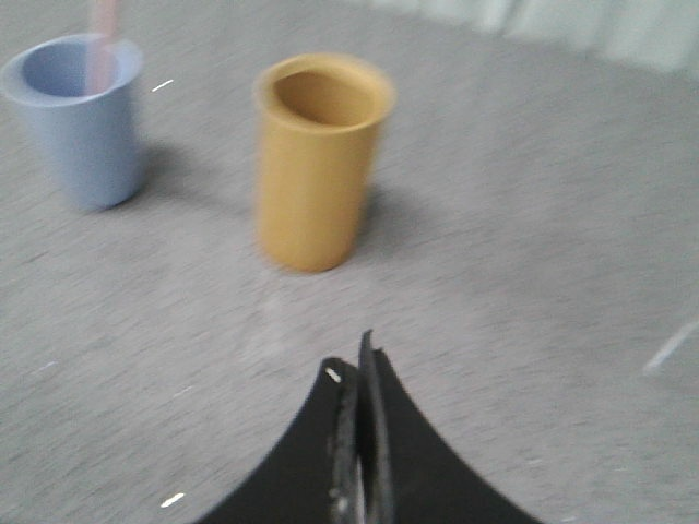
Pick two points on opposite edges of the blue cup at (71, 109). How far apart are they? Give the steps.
True size ≈ 11.9 cm
Edge pixels: (70, 36), (73, 202)
Apparent size = √((73 − 70)² + (202 − 36)²) = 166 px
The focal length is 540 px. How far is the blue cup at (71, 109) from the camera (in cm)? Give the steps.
Depth = focal length × true size ÷ apparent size = 540 × 11.9 ÷ 166 = 38.7 cm
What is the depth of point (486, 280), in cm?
42.0
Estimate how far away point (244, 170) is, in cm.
47.4
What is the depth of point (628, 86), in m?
0.638
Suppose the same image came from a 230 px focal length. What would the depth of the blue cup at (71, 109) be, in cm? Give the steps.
Depth = focal length × true size ÷ apparent size = 230 × 11.9 ÷ 166 = 16.5 cm
